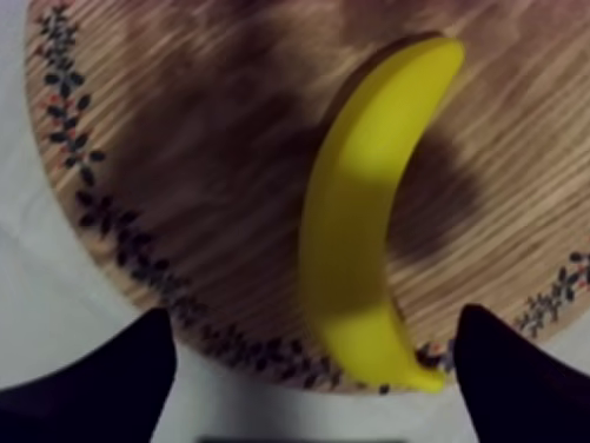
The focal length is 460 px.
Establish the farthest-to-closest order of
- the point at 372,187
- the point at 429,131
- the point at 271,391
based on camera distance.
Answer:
the point at 271,391 → the point at 429,131 → the point at 372,187

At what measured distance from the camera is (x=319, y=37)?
0.165 metres

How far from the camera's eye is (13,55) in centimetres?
16.7

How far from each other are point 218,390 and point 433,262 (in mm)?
125

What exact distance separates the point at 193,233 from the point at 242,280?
2.9 centimetres

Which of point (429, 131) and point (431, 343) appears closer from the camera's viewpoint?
point (429, 131)

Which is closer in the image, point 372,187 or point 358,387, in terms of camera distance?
point 372,187

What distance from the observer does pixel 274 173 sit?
18.1cm

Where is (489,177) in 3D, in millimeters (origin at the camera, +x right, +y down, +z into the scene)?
(81, -19, 179)

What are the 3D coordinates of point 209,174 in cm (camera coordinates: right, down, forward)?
(-3.4, -1.9, 18.1)

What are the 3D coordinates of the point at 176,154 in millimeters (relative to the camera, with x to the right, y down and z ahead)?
(-48, -27, 178)

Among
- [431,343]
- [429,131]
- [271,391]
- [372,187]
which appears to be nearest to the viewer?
[372,187]

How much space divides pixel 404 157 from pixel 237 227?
0.248 feet

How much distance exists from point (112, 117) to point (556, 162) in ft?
0.616

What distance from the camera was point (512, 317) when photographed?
193 mm

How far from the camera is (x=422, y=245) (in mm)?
190

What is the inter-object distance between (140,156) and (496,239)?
15.5cm

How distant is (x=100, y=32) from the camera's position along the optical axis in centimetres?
16.0

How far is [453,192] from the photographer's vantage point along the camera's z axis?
182 millimetres

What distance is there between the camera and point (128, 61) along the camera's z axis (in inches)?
6.50

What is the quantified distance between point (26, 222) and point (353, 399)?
18.6cm

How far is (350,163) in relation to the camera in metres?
0.145
